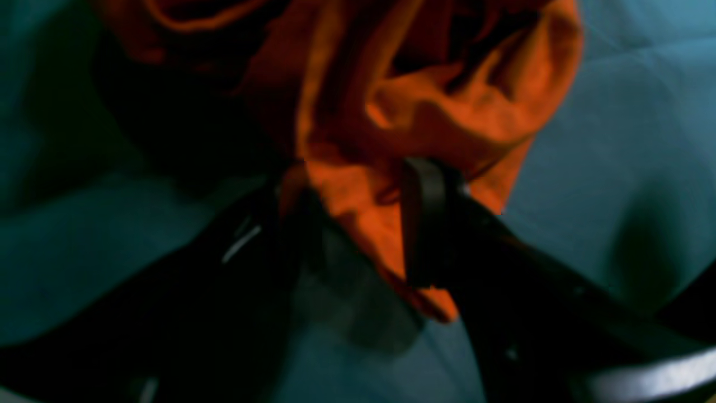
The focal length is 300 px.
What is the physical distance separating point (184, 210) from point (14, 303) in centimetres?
6.7

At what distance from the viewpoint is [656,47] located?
0.201 meters

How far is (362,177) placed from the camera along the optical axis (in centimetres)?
12.5

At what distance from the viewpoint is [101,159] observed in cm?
12.4

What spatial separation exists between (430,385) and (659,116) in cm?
21.7

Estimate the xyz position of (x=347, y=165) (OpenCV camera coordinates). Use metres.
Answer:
(-0.007, -0.016, 0.124)

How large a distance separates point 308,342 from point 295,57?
0.374 ft

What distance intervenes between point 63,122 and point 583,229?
25.2 centimetres

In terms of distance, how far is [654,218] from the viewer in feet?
0.578

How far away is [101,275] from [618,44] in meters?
0.308

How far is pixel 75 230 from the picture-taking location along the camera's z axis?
0.389ft

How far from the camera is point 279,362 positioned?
0.127m

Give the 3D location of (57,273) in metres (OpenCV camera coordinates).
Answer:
(-0.118, 0.027, 0.115)

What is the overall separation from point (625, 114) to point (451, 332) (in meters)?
0.171

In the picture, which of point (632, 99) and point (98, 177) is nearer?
point (98, 177)

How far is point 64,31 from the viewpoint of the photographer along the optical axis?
12.9 cm

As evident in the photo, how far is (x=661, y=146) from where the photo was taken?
187mm

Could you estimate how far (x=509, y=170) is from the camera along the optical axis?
5.64 inches

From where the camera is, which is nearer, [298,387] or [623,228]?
[298,387]

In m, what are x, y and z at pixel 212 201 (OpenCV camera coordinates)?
(-0.065, -0.002, 0.130)

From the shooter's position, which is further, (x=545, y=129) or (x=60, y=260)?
(x=545, y=129)
